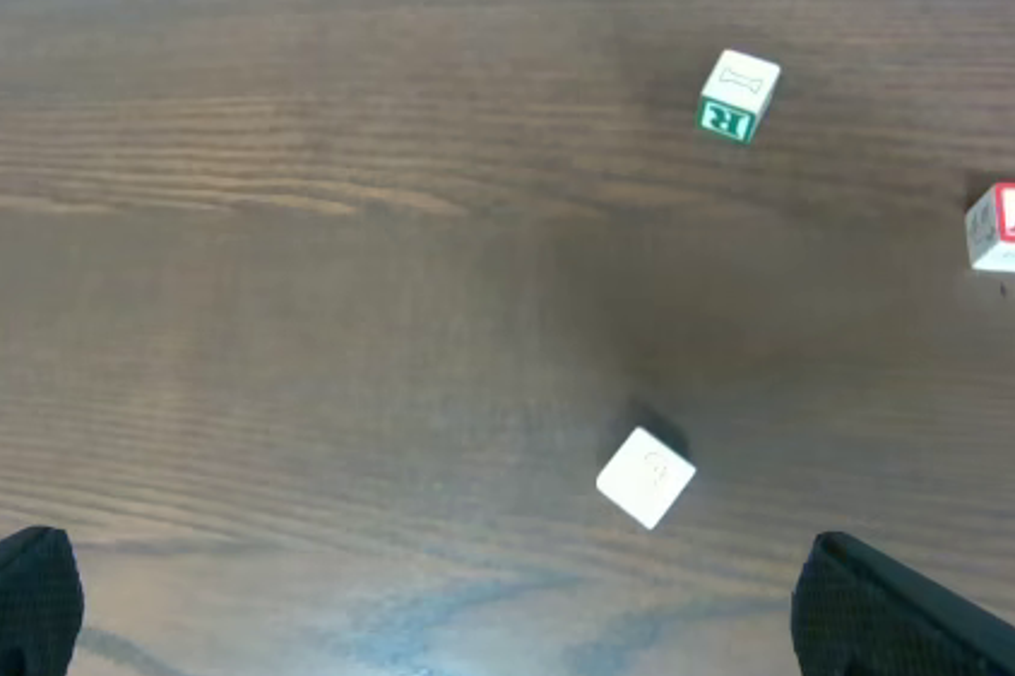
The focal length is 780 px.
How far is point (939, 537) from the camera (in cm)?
32.7
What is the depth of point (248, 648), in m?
0.365
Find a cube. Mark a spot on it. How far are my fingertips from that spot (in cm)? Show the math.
Where the fingertips would meet: pixel (422, 570), depth: about 9.5 cm
Cube: pixel (742, 85), depth: about 38.6 cm
Ahead = object depth - fingertip depth = 38.6 - 9.5 = 29.1 cm
Right of the fingertips: about 15.5 cm
Down from the fingertips: about -13.7 cm
Total distance = sqrt(ahead^2 + right^2 + down^2) = sqrt(29.1^2 + 15.5^2 + (-13.7)^2) = 35.7 cm
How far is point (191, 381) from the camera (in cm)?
42.0
